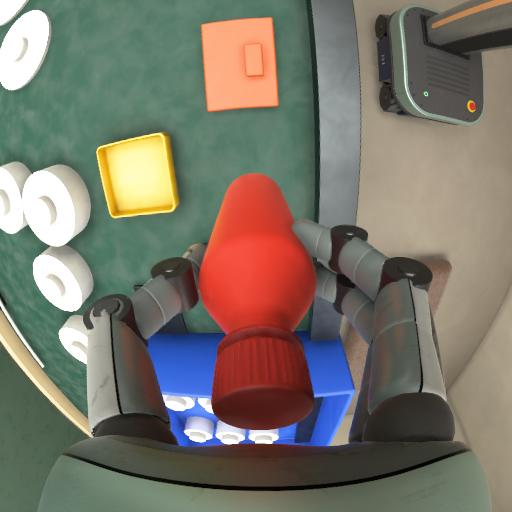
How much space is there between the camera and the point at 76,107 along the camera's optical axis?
308 mm

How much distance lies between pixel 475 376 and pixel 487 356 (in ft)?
0.89

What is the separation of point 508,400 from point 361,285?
2.57 metres

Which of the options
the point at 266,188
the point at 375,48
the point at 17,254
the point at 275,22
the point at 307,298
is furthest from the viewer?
the point at 375,48

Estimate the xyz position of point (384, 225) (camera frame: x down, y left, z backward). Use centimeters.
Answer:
(-15.0, -63.4, -115.7)

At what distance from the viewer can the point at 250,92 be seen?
0.30 m

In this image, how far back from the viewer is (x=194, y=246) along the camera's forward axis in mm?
123

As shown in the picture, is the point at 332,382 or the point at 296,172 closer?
the point at 296,172

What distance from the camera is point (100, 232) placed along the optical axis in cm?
42.2

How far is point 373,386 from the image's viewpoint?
0.150 ft

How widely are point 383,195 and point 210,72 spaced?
3.393ft

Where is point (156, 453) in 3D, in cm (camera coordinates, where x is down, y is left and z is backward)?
(3.2, 1.6, -3.1)

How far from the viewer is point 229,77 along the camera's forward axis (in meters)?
0.29

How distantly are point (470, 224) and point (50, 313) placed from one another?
1.93 meters

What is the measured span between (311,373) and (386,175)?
3.220 ft

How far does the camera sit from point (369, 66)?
31.64 inches

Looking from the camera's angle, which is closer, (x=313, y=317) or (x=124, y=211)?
(x=124, y=211)

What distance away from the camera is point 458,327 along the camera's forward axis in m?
1.52

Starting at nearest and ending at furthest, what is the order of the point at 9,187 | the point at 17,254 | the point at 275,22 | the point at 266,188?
the point at 266,188 → the point at 275,22 → the point at 9,187 → the point at 17,254

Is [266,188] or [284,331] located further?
[266,188]

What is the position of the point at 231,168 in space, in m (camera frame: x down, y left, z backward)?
(-0.130, 0.036, -0.367)

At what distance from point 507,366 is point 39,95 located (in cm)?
290.1

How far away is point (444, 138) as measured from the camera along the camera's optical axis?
918 mm
